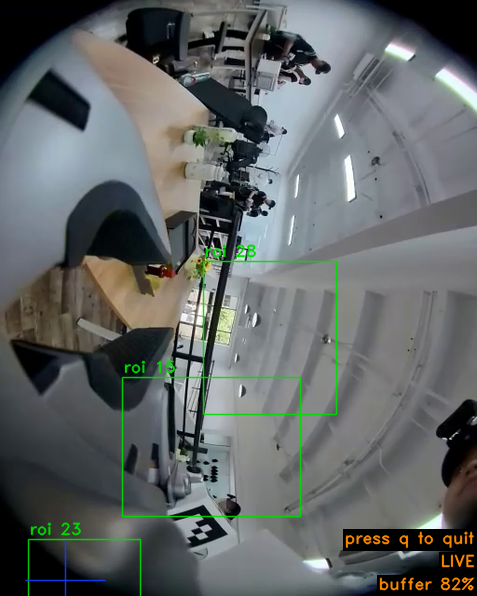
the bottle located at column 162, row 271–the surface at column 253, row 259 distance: 5.48 m.
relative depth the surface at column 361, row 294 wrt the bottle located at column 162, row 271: 1.94 m.
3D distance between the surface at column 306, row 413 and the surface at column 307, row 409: 0.13 m.
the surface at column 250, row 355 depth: 6.45 m.
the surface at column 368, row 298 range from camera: 2.04 m.
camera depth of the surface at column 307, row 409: 3.09 m.
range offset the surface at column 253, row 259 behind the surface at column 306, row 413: 2.54 m.
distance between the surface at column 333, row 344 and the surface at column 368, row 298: 1.41 m.
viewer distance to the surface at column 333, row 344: 2.92 m.
